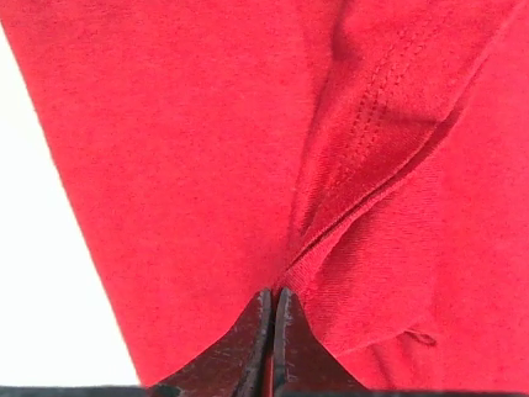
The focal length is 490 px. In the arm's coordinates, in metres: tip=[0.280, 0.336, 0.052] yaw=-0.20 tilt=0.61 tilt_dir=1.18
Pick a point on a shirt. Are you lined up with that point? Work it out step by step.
Shirt: pixel (381, 111)
Spot straight below the gripper: (268, 270)
Gap right in the image ~ 0.038 m
Gap up in the image ~ 0.057 m
Image right, in the arm's axes = (cos(yaw), sin(yaw)) = (cos(-0.20), sin(-0.20)) = (0.980, -0.199)
Image up, in the arm's axes = (-sin(yaw), cos(yaw)) = (0.199, 0.980)
Move = gap right * image right + gap up * image up = 0.038 * (0.980, -0.199) + 0.057 * (0.199, 0.980) = (0.049, 0.048) m
New position = tip + move = (0.280, 0.336) + (0.049, 0.048) = (0.329, 0.384) m
Distance to move = sqrt(0.049**2 + 0.048**2) = 0.069 m
Lined up (within 0.02 m)? 0.069 >= 0.02, so no
